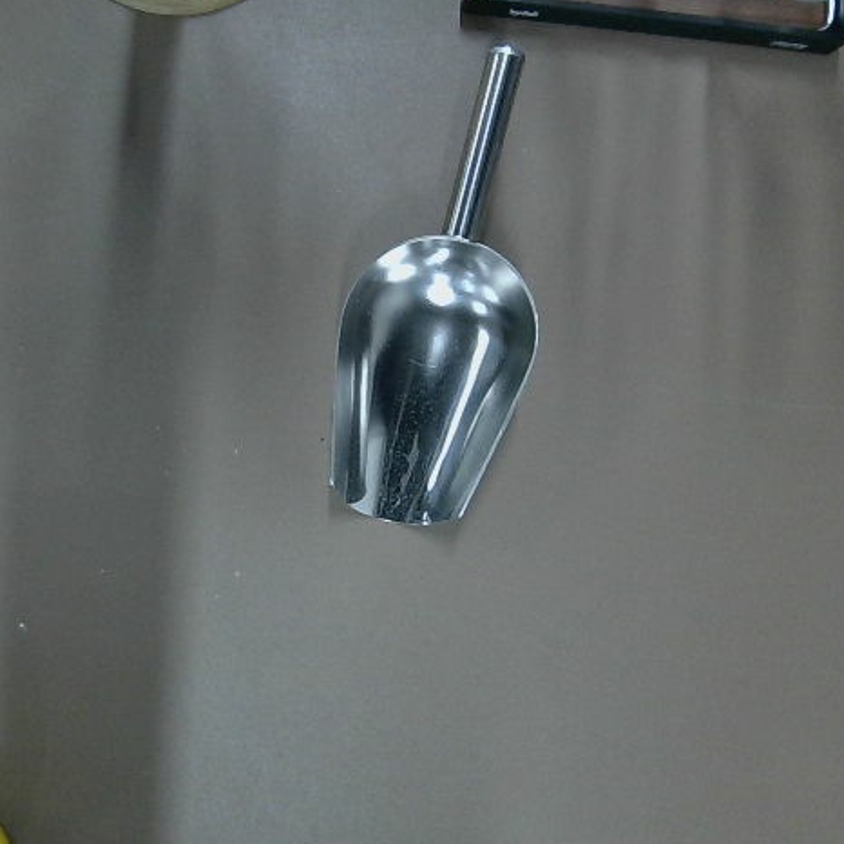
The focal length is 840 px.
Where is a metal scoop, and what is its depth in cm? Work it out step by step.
Location: (437, 335)
Edges: (407, 521), (479, 87)
Span in the image = √((479 - 407)² + (521 - 87)²) = 440 px
Actual span ≈ 22.2 cm
Depth = focal length · actual span / span in the image = 840 · 22.2 / 440 = 42.4 cm
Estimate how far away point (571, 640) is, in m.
0.448
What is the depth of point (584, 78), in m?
0.464
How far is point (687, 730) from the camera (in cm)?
44.7
